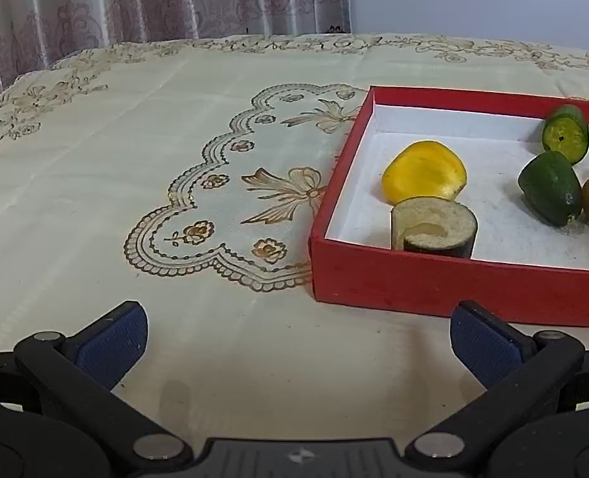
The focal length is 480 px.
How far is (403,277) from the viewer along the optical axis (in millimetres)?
181

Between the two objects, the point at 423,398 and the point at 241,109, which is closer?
the point at 423,398

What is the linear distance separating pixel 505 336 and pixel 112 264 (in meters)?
0.20

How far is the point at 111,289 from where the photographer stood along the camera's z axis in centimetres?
22.1

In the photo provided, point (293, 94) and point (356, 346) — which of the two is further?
point (293, 94)

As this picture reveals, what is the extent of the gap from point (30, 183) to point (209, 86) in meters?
0.22

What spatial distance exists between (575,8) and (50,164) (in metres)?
1.19

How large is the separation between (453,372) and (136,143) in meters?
0.29

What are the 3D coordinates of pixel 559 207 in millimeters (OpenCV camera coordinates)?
(137, -14, 221)

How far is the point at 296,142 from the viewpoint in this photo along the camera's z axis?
0.34 metres

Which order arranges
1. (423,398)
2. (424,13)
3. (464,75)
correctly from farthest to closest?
(424,13) > (464,75) > (423,398)

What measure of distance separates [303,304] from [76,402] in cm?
13.9

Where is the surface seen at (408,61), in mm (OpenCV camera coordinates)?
(124, -191, 484)

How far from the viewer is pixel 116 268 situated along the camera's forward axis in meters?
0.23

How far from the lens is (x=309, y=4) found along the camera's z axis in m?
1.22

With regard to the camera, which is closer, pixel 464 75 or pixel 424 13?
pixel 464 75

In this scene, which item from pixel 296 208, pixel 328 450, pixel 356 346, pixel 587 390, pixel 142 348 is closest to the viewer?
pixel 328 450

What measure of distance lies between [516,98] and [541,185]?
4.18 inches

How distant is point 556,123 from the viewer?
0.895ft

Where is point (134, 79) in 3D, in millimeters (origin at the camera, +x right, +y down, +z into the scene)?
(-184, -178, 503)

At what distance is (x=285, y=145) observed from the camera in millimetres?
335

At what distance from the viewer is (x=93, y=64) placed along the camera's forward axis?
0.58 metres

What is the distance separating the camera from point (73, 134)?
1.267 ft
